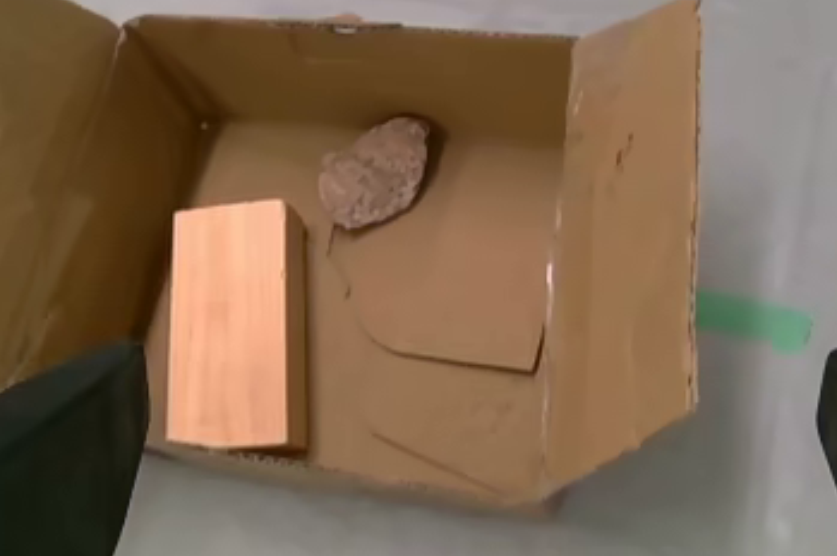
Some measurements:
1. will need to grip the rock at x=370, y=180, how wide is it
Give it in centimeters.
6.0 centimeters.
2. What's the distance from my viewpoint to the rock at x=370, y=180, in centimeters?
47.9 centimeters.
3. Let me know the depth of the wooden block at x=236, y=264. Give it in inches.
17.8 inches.
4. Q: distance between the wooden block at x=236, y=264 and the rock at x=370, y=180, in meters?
0.081 meters.
